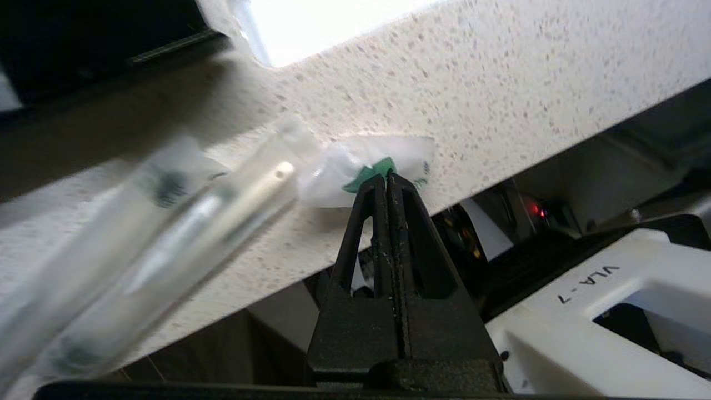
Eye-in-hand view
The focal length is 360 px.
In this image, the depth of the point at (67, 188) is roughly 21.3 centimeters.
In camera coordinates, the point at (580, 108) has a depth of 26.3 centimeters.
Of the point at (248, 104) and the point at (660, 284), the lower depth value goes to the point at (248, 104).
The photo places the point at (88, 196) at a depth of 21.6 centimeters.
In this image, the depth of the point at (411, 86) is roughly 23.4 centimeters.
The range from the camera to the point at (299, 21) is 21.6 centimeters.
